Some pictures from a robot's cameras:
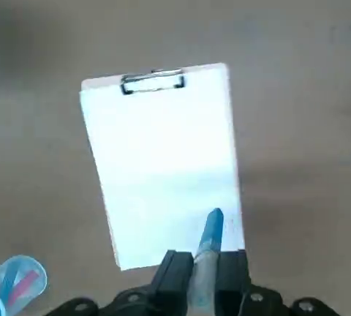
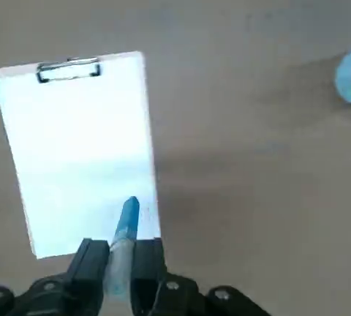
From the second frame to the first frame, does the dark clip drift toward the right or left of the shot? Right
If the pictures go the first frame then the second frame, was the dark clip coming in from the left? No
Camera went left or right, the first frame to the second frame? Right
